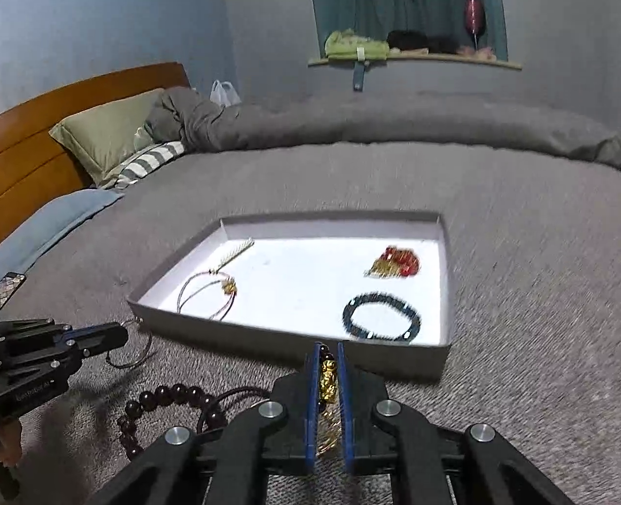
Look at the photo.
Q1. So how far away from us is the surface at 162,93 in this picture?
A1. 1130 millimeters

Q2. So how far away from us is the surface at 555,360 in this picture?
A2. 150 millimeters

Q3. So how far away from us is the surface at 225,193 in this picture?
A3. 610 millimeters

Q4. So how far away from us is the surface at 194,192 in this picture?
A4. 668 millimeters

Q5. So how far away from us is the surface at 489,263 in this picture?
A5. 269 millimeters

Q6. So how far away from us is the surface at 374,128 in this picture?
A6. 769 millimeters

